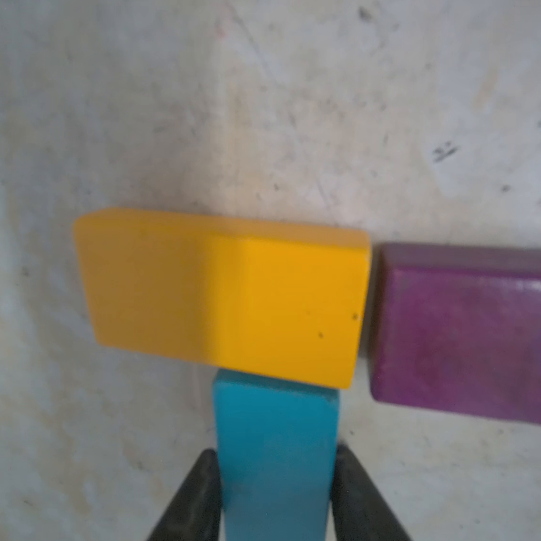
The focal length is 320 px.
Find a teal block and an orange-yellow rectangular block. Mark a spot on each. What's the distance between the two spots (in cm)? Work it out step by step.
Teal block: pixel (276, 419), depth ≈ 7.1 cm
Orange-yellow rectangular block: pixel (232, 293), depth ≈ 6.0 cm
Gap in the image plane ≈ 2.8 cm
Depth gap = 7.1 - 6.0 = 1.1 cm
Straight-line distance = √(gap in the image plane² + depth gap²) = √(2.8² + 1.1²) = 3.0 cm
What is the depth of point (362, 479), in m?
0.08
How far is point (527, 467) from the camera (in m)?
0.08
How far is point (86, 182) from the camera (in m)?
0.07
